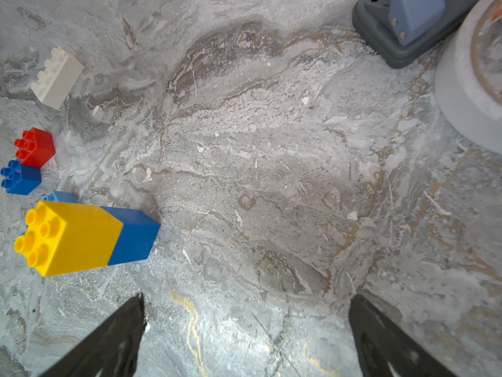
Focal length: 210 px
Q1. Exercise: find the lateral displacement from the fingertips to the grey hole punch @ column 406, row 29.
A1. Just about 0.092 m to the right.

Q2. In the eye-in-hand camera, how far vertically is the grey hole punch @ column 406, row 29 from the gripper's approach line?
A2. Jog 0.110 m up.

